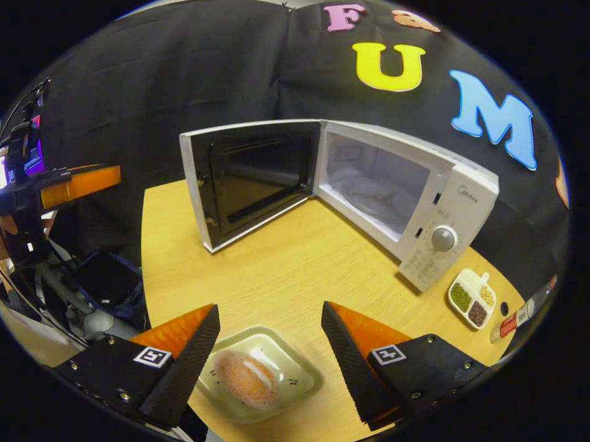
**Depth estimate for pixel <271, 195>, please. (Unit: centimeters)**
42.2

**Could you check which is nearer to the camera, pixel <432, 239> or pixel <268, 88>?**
pixel <432, 239>

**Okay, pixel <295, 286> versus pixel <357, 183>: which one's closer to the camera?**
pixel <295, 286>

